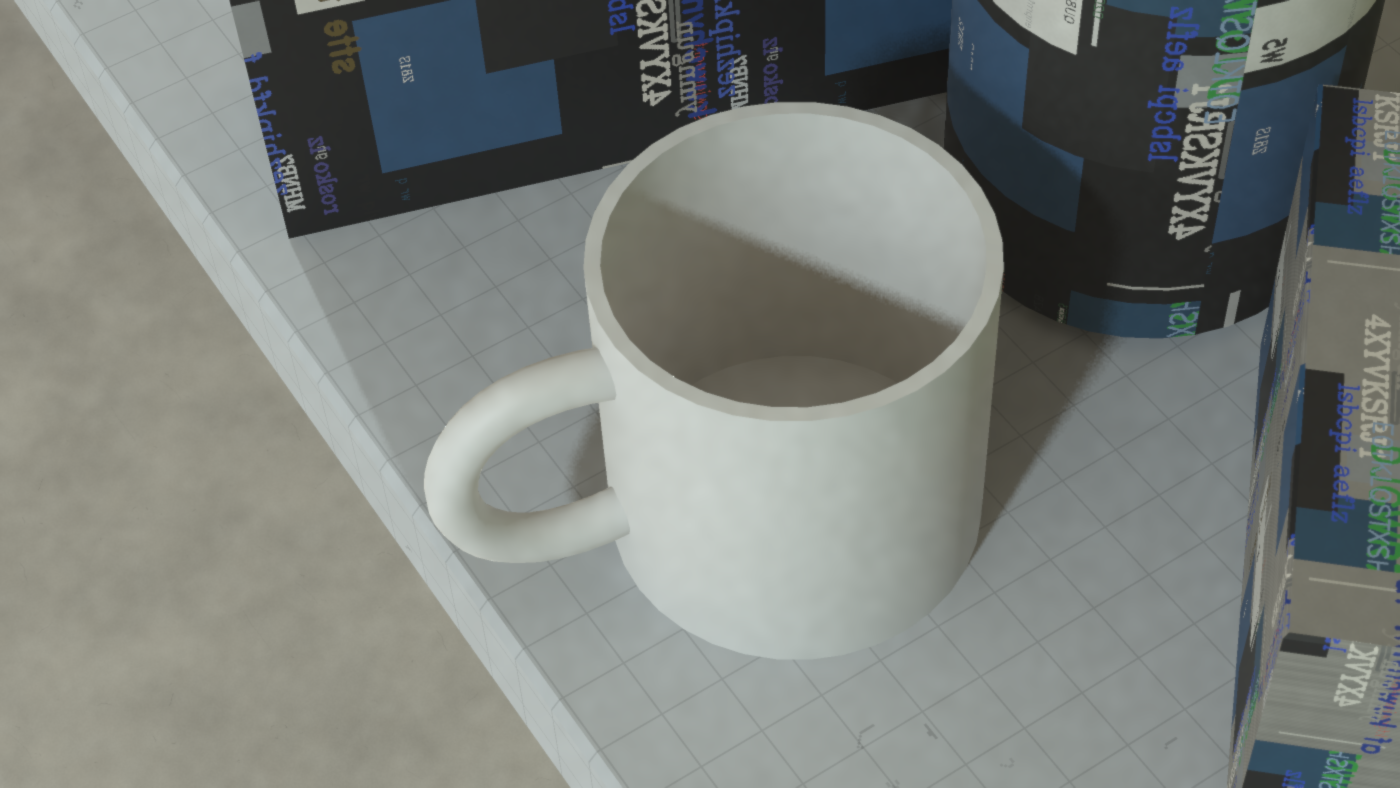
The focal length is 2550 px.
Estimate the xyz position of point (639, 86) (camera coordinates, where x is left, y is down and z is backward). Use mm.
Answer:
(13, -68, -561)

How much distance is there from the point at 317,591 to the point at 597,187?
2.468 feet

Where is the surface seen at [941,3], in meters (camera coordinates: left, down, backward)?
(-0.054, -0.087, -0.566)

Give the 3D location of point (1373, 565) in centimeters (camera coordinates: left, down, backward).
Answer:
(-10.9, 2.8, -41.3)

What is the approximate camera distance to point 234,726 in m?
1.248

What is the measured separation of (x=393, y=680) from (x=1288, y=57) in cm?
85.2

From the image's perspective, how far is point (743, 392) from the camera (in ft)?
1.754

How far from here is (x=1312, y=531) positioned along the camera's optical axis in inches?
16.43

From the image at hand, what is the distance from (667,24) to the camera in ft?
1.801

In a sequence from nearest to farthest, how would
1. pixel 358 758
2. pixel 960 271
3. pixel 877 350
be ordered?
pixel 960 271, pixel 877 350, pixel 358 758

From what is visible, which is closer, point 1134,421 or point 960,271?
point 960,271

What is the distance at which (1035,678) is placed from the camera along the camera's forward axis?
495 mm

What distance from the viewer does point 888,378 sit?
1.757 feet

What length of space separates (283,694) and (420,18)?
777 mm

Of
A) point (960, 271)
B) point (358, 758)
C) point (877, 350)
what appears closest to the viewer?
point (960, 271)

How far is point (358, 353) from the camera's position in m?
0.550

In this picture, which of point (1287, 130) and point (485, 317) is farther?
point (485, 317)

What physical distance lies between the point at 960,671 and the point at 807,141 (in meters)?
0.107

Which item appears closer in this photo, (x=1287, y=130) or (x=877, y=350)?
(x=1287, y=130)

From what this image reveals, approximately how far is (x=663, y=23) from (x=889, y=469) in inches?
5.45

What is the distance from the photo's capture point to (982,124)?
51.7 cm

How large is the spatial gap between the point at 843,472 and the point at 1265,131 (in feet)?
0.369

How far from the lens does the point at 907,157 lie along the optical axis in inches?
18.88
